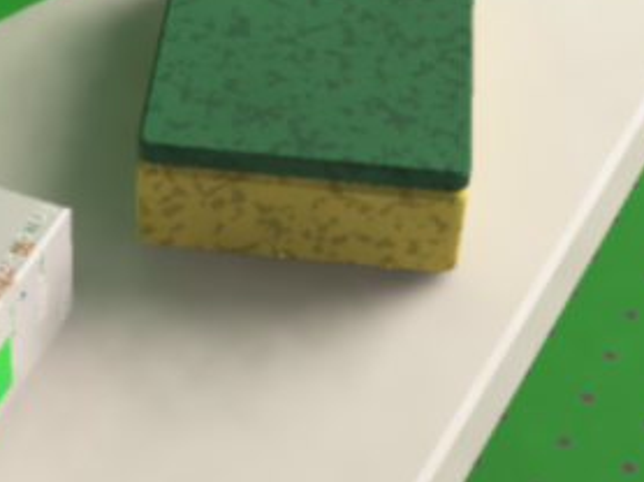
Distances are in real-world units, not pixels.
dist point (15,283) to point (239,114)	0.069 m
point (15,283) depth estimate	0.379 m
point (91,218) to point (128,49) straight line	0.063 m
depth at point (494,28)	0.500 m
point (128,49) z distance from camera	0.484 m
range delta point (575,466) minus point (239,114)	1.038 m
